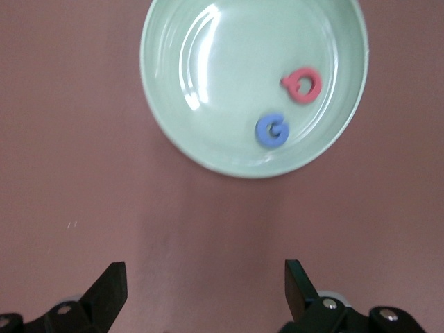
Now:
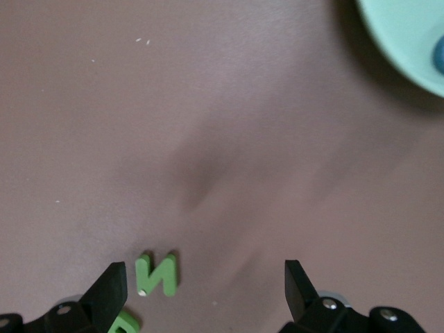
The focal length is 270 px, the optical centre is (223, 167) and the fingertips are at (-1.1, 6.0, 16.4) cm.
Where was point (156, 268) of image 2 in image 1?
out of view
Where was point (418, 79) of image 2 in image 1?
[245, 173]
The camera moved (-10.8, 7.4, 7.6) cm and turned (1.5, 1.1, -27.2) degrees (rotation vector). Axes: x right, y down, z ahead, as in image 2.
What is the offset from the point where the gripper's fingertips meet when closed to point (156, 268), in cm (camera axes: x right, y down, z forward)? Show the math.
Match in image 1: out of view, so can't triangulate
Depth by eye ~ 20.7 cm
Right of the camera = (x - centre x) * depth / focal length = (156 - 223) * 20.7 / 270 = -5.1 cm
Down from the camera = (y - centre y) * depth / focal length = (268 - 167) * 20.7 / 270 = 7.7 cm
Offset = (right, down, depth) - fingertips = (-5.1, 7.7, 20.7) - (-1.1, 6.0, 16.4) = (-4.0, 1.7, 4.3) cm
Would the fingertips close on that exact spot? no
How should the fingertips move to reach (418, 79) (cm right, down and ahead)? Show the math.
Match in image 1: (245, 173)
Lens distortion: small
Corrected for the turn = (245, 173) rotated by (-1.5, -1.1, 27.2) degrees = (233, 188)
Disparity in x = 233 - 418 = -185 px
Pixels from centre = 233 - 223 = 10 px
Depth = (focal length * move right - pixels from centre * move ahead) / disparity = (270 * (-10.8) - 10 * 7.6) / (-185) = (-2916 - 76) / (-185) = -2992 / (-185) = 16.2 cm
Right of the camera ~ 11.9 cm
Down from the camera ~ -5.4 cm
Offset = (right, down, depth) - fingertips = (11.9, -5.4, 16.2) - (-1.1, 6.0, 16.4) = (13.0, -11.4, -0.2) cm
Would the fingertips close on that exact spot? no
